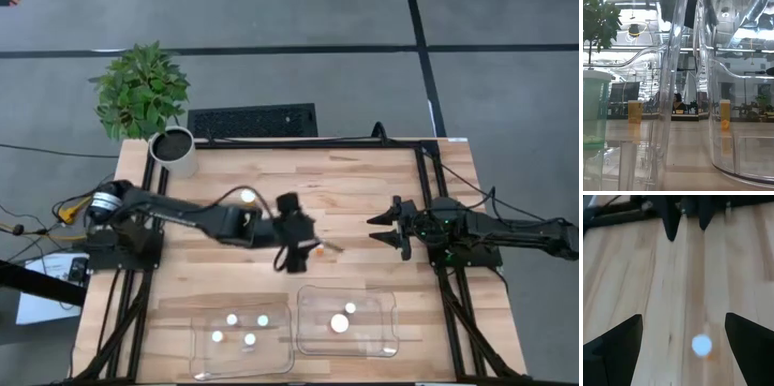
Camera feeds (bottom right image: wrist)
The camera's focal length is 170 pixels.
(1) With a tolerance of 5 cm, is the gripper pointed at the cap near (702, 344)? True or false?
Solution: False.
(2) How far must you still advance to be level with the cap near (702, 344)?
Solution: About 9.4 cm along the axis.
